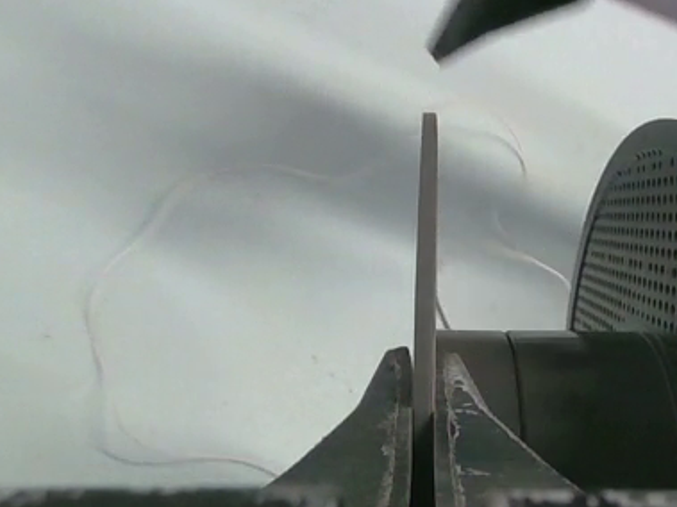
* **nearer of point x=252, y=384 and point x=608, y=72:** point x=252, y=384
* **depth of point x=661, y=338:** 16.6 cm
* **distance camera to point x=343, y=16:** 61.1 cm
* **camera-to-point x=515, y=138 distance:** 57.0 cm
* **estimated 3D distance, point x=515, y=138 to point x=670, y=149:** 41.0 cm
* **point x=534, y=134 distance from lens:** 57.6 cm
